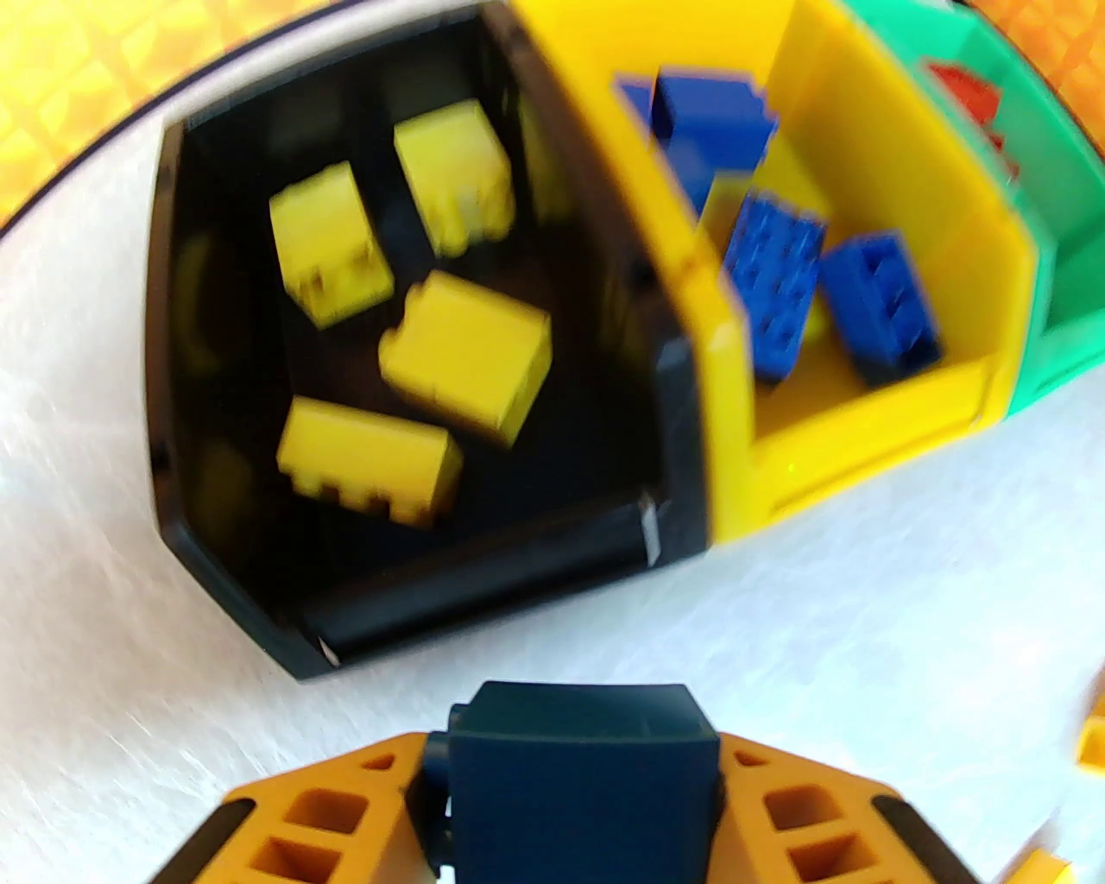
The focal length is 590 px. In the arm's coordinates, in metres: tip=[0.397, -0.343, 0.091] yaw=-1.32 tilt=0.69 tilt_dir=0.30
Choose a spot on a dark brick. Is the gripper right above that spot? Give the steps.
Dark brick: at (584, 767)
Going straight down, the gripper lands at: (520, 732)
Gap right in the image ≈ 0.010 m
Gap up in the image ≈ -0.001 m
Image right, in the arm's axes = (cos(yaw), sin(yaw)) = (cos(-1.32), sin(-1.32)) = (0.248, -0.969)
Image up, in the arm's axes = (-sin(yaw), cos(yaw)) = (0.969, 0.248)
Move = gap right · image right + gap up · image up = 0.010 · (0.248, -0.969) + (-0.001) · (0.969, 0.248) = (0.002, -0.010) m
New position = tip + move = (0.397, -0.343) + (0.002, -0.010) = (0.399, -0.353) m
Distance to move = √(0.002² + (-0.010)²) = 0.010 m
Lined up (within 0.02 m)? 0.010 < 0.02, so yes
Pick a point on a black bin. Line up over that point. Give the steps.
Black bin: at (484, 584)
Going straight down, the gripper lands at: (520, 732)
Gap right in the image ≈ -0.010 m
Gap up in the image ≈ 0.026 m
Image right, in the arm's axes = (cos(yaw), sin(yaw)) = (cos(-1.32), sin(-1.32)) = (0.248, -0.969)
Image up, in the arm's axes = (-sin(yaw), cos(yaw)) = (0.969, 0.248)
Move = gap right · image right + gap up · image up = -0.010 · (0.248, -0.969) + 0.026 · (0.969, 0.248) = (0.023, 0.016) m
New position = tip + move = (0.397, -0.343) + (0.023, 0.016) = (0.420, -0.327) m
Distance to move = √(0.023² + 0.016²) = 0.028 m
Already lined up (within 0.02 m)? 0.028 ≥ 0.02, so no
